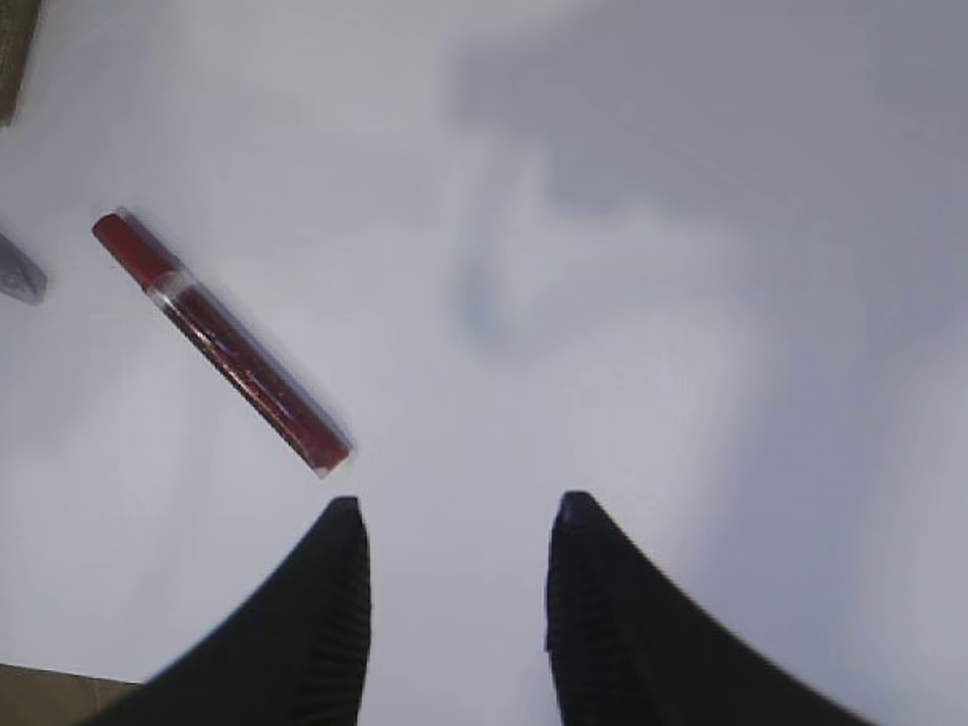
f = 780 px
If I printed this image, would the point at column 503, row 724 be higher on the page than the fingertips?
No.
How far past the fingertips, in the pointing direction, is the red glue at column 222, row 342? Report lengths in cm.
17.5 centimetres.
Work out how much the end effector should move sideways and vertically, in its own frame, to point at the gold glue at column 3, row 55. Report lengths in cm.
Left 16.8 centimetres and up 5.2 centimetres.
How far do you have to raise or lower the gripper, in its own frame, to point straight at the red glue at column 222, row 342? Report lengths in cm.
Down 4.6 centimetres.
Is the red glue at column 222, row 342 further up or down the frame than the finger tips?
Up.
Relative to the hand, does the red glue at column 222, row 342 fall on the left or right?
Left.
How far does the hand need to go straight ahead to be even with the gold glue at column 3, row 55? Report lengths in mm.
227 millimetres.
